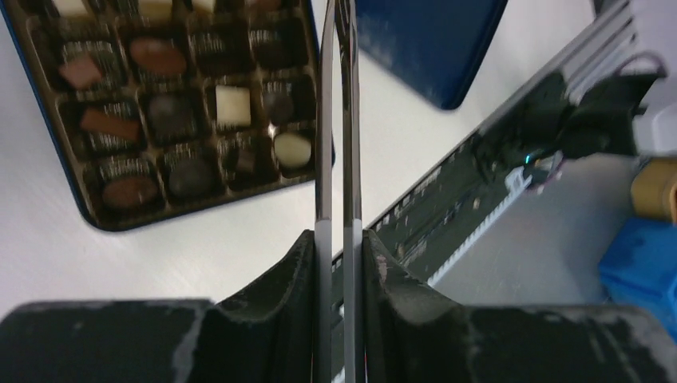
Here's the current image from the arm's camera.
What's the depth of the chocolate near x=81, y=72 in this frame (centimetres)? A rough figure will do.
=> 22 centimetres
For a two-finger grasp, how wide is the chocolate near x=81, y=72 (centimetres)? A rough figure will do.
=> 2 centimetres
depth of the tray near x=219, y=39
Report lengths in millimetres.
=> 262 millimetres
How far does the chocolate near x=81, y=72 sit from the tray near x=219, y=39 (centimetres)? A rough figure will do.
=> 9 centimetres
